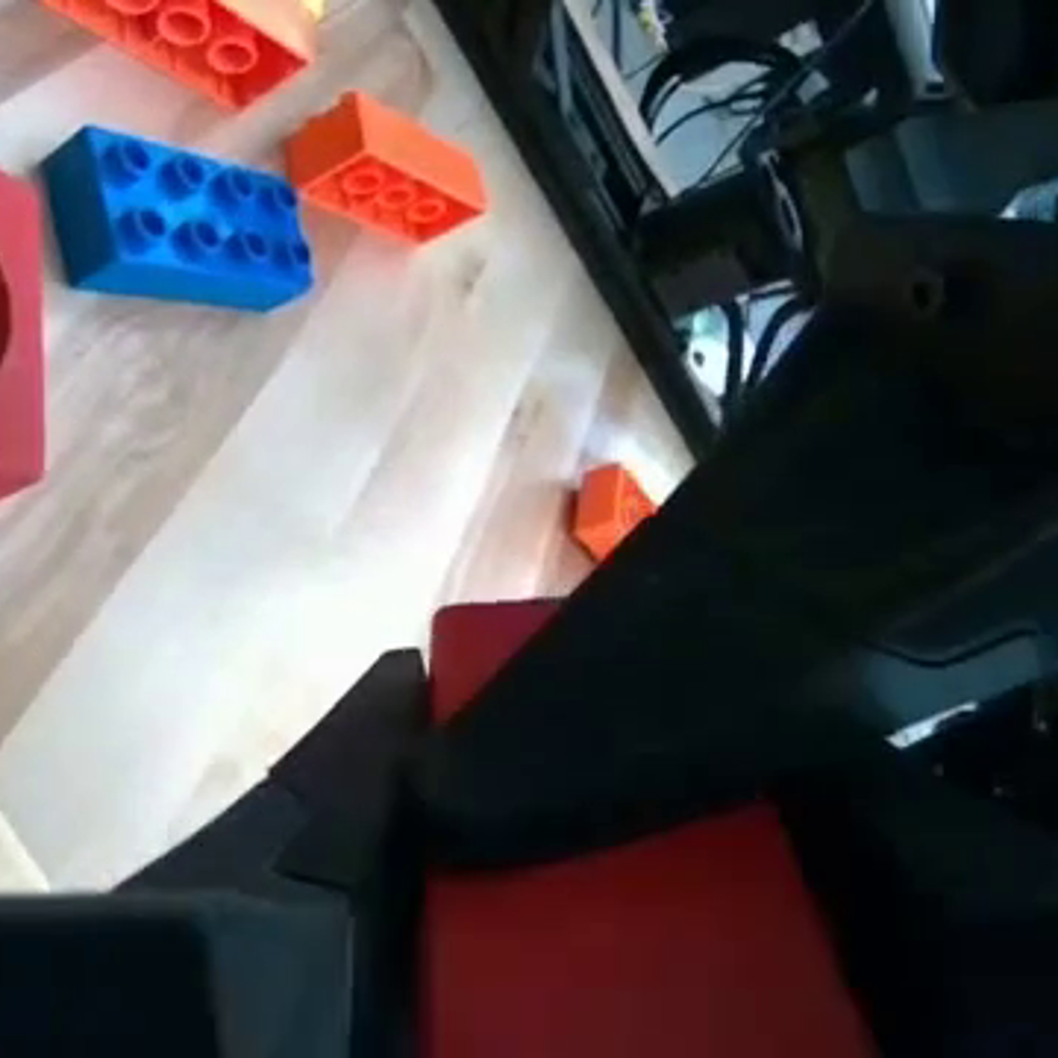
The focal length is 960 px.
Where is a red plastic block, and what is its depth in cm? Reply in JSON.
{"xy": [371, 166], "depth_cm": 29.7}
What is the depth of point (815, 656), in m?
0.071
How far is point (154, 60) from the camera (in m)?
0.258
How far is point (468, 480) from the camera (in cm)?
34.8
